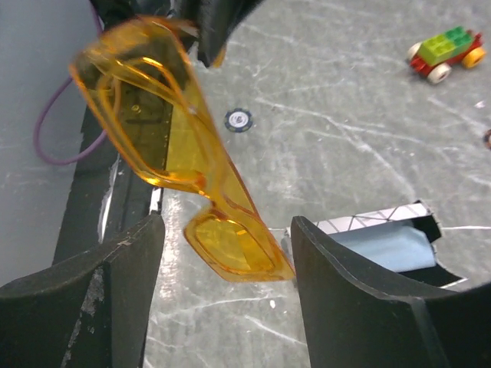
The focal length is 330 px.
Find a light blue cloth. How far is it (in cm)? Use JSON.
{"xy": [390, 243], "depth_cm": 37.6}
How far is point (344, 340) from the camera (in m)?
0.074
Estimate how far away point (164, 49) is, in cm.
10.9
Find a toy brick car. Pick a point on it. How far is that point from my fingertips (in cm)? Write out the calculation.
Where the fingertips would meet: pixel (224, 224), depth ~ 14.9 cm
Toy brick car: pixel (454, 47), depth ~ 44.9 cm
Ahead = object depth - fingertip depth = 44.9 - 14.9 = 30.0 cm
Right of the fingertips ~ 30.1 cm
Down from the fingertips ~ -20.2 cm
Total distance = sqrt(ahead**2 + right**2 + down**2) = sqrt(30.0**2 + 30.1**2 + (-20.2)**2) = 47.1 cm
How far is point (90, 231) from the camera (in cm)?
39.7
